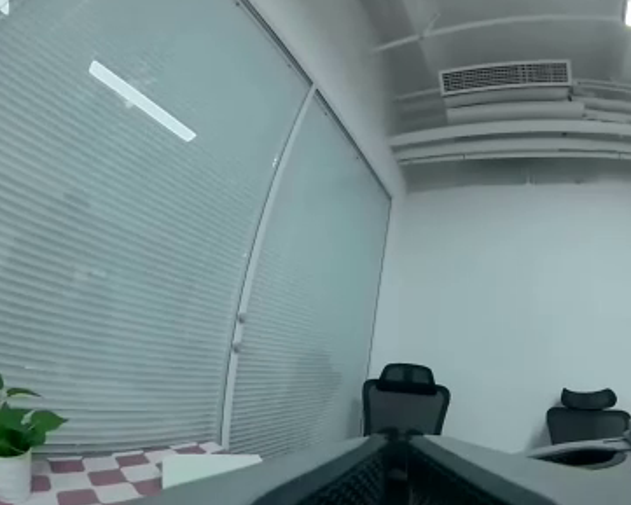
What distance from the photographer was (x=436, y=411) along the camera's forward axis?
1.193 metres

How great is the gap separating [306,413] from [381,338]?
0.803m

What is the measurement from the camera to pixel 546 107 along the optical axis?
4.452 ft

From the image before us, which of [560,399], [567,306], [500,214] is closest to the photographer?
[560,399]

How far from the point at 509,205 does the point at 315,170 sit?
1.560 metres

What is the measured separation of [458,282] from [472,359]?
0.577 metres

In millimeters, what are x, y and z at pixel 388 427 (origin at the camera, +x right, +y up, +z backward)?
(365, -975, -1224)

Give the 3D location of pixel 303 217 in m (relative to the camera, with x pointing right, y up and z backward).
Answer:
(-0.059, 0.167, -1.310)

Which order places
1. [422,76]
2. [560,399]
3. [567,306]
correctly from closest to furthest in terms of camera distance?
[560,399], [567,306], [422,76]

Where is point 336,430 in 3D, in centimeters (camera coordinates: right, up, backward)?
(7.1, -104.4, -134.7)

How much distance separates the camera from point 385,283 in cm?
190.7

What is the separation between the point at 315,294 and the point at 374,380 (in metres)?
0.660

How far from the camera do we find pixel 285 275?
119.6 cm

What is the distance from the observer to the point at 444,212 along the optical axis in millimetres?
2038

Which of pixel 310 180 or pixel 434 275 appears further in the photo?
pixel 434 275

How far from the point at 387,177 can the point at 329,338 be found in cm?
135.2

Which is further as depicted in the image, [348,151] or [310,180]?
[348,151]

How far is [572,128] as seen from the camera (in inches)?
49.79

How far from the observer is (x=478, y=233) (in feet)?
5.900

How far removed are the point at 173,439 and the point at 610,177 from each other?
3236mm

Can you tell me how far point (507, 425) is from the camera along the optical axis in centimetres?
111.9

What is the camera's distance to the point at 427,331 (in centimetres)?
166.9

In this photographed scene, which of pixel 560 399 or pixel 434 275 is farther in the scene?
pixel 434 275
